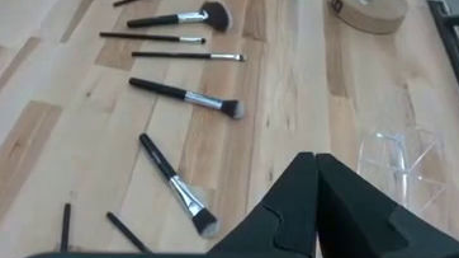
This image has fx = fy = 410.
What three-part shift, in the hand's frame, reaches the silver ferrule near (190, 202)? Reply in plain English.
Your fingertips get to the silver ferrule near (190, 202) if you move the hand 95mm to the left, 190mm down and 254mm forward.
